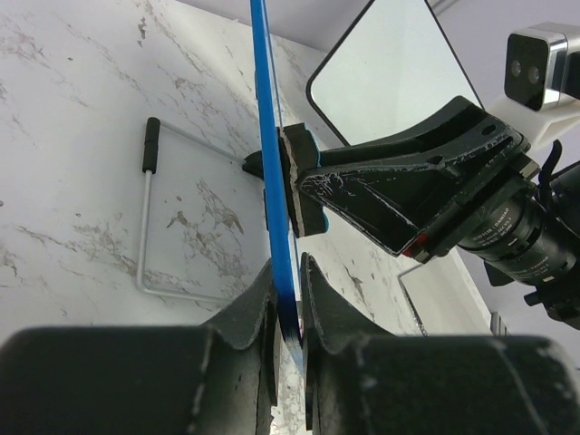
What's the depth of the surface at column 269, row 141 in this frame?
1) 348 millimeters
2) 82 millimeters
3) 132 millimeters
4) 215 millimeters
3) 132 millimeters

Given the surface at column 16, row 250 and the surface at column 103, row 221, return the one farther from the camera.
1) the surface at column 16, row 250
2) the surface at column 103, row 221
2) the surface at column 103, row 221

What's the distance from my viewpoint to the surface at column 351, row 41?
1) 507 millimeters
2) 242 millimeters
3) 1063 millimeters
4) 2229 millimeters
1) 507 millimeters

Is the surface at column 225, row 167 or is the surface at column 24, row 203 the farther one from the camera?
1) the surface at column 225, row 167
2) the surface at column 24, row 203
1) the surface at column 225, row 167

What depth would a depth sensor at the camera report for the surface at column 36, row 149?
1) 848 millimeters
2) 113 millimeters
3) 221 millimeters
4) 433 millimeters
3) 221 millimeters

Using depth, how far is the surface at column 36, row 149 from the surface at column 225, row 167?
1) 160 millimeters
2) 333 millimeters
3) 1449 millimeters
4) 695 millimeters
1) 160 millimeters

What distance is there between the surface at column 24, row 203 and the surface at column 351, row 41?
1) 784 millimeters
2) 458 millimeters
2) 458 millimeters

